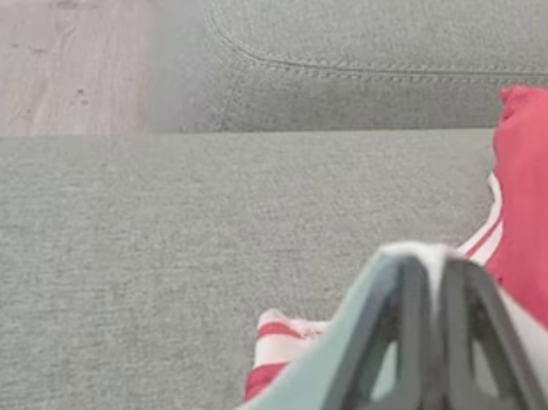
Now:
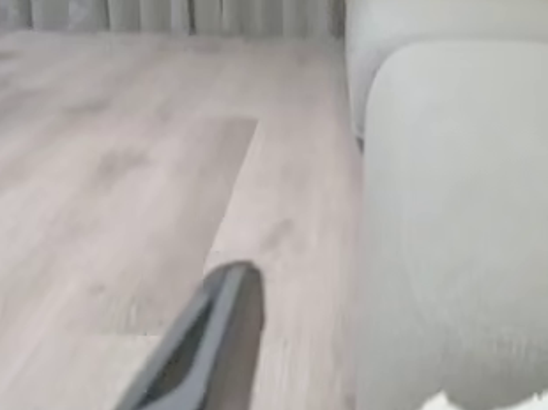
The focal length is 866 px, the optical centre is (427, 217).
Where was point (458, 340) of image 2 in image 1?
[247, 62]
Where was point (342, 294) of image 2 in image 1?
[147, 54]
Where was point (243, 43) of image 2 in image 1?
out of view
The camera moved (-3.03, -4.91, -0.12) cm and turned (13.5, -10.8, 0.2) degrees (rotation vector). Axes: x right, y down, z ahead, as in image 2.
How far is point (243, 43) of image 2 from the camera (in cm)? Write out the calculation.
Same point in image 1: out of view, so can't triangulate
Depth: about 336.6 cm
